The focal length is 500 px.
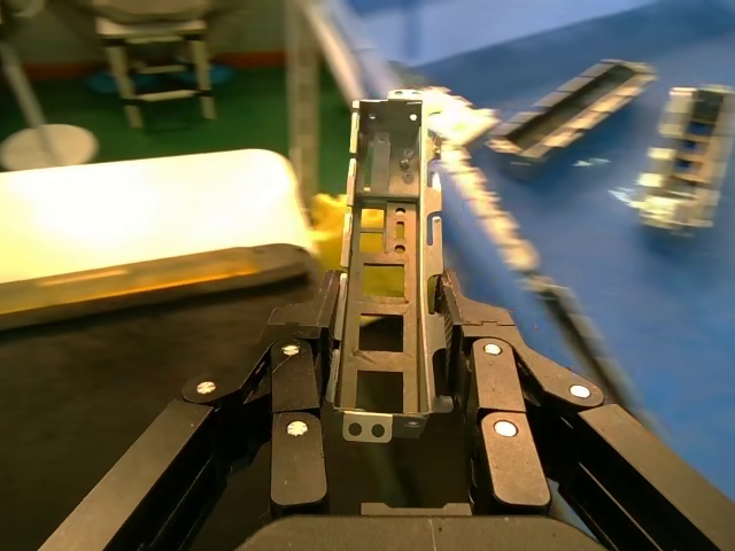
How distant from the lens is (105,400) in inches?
18.54

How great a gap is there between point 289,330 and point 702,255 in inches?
9.92

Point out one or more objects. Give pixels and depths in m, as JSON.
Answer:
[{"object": "blue bin", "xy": [699, 320], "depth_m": 0.250}]

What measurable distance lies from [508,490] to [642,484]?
22 millimetres

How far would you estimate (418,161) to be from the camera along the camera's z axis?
0.538 feet

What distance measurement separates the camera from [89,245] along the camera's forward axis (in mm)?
615

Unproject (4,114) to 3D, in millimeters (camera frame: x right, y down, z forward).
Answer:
(-1518, -674, 2064)

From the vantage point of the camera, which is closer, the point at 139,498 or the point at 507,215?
the point at 139,498

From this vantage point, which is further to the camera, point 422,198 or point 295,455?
point 422,198

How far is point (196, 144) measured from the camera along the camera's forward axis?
211.9cm

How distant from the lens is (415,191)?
15.9 centimetres

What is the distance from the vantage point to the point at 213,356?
516 mm

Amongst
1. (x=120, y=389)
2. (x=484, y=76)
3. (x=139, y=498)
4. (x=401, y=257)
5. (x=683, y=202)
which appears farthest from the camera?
(x=120, y=389)

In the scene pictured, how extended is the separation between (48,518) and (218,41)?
8.043 ft

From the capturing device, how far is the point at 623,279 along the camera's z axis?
0.265m

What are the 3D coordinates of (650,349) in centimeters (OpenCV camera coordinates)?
(13.8, 3.6, 24.3)

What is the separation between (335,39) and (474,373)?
1.035ft

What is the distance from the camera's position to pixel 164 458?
78 millimetres
